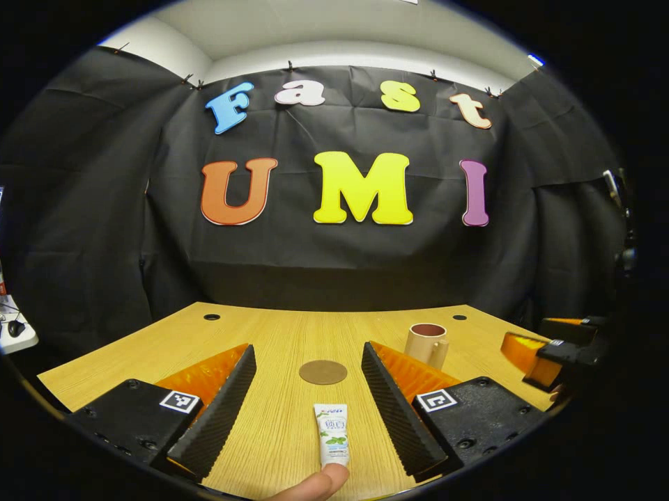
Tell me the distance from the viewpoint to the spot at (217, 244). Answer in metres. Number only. 0.693
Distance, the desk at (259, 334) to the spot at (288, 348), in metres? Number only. 0.105
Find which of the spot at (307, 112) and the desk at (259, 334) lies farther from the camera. spot at (307, 112)
